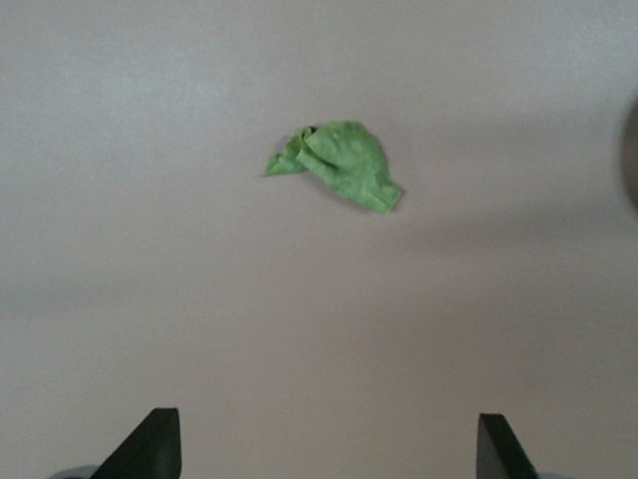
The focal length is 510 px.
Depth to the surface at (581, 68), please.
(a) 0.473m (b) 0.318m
(a) 0.473m
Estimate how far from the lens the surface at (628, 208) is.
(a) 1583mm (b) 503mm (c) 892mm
(b) 503mm
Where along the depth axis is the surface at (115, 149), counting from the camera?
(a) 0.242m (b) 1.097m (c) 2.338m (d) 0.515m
(d) 0.515m
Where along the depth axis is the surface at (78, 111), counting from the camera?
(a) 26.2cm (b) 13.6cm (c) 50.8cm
(c) 50.8cm
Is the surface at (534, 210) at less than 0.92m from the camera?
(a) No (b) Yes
(b) Yes
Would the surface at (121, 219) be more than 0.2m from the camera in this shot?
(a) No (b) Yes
(b) Yes
